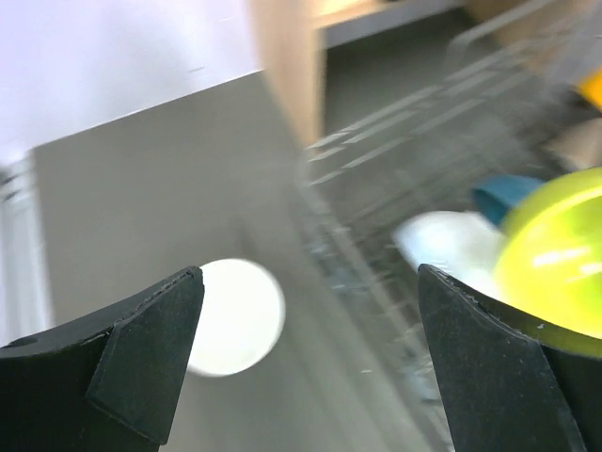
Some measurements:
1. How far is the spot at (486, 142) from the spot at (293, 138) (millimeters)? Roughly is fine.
276 mm
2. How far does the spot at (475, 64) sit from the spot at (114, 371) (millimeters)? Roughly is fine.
659 mm
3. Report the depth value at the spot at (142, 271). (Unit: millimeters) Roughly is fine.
454 mm
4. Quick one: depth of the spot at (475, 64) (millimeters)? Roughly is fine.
583 mm
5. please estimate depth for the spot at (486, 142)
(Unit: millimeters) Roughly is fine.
520 mm
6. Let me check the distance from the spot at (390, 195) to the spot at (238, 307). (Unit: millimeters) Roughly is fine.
242 mm
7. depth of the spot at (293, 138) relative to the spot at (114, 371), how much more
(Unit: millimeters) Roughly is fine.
451 mm
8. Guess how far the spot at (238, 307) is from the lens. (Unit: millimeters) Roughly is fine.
420 mm
